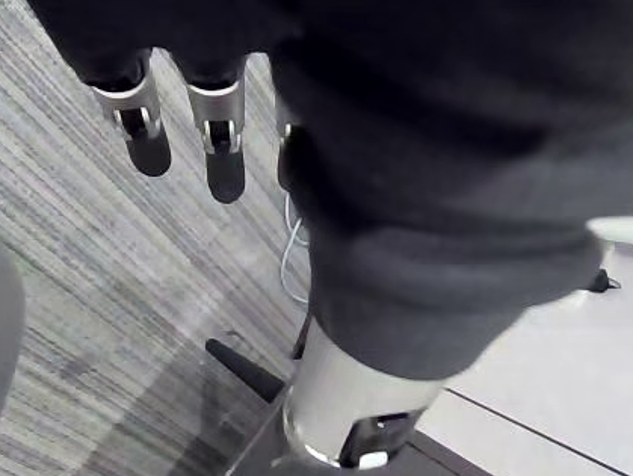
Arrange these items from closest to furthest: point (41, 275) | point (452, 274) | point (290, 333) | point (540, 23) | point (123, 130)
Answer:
1. point (540, 23)
2. point (452, 274)
3. point (123, 130)
4. point (41, 275)
5. point (290, 333)

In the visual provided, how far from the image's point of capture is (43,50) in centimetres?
51.8

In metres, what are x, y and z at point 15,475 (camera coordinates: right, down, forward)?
(-0.406, 0.321, 0.586)

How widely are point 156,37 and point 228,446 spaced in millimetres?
844

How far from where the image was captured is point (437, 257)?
0.234 ft

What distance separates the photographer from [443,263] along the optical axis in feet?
0.235

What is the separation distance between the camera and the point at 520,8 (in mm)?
50

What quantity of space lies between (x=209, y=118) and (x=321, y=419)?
3.92 inches

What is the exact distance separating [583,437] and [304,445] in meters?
0.853

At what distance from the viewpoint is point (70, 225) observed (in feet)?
1.879

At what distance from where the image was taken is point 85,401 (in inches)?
24.75

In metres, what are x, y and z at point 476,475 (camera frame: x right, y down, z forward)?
(0.138, 0.205, 0.403)

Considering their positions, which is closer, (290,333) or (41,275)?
(41,275)

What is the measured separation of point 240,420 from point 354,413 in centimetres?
78.4

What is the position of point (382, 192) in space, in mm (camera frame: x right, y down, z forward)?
(10, -6, 69)

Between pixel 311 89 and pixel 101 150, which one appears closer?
pixel 311 89

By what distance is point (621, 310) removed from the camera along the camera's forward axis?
2.967 ft

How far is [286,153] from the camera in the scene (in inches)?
3.32

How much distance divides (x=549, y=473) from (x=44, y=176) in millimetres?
881

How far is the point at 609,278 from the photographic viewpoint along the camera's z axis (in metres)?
0.960

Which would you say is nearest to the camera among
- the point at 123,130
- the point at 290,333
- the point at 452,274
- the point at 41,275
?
the point at 452,274

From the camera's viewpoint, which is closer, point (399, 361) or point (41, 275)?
point (399, 361)

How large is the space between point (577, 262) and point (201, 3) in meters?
0.072
